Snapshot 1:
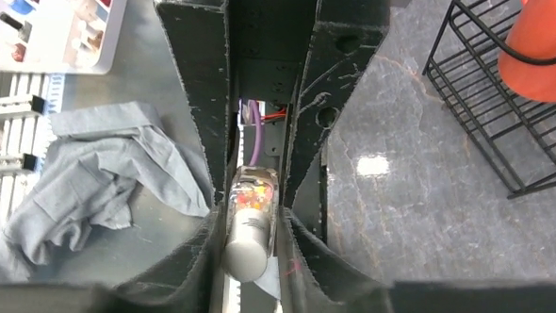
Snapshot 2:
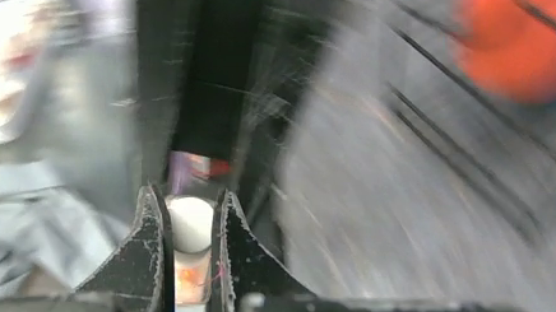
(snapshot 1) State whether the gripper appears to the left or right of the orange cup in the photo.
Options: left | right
left

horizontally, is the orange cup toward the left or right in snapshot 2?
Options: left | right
right

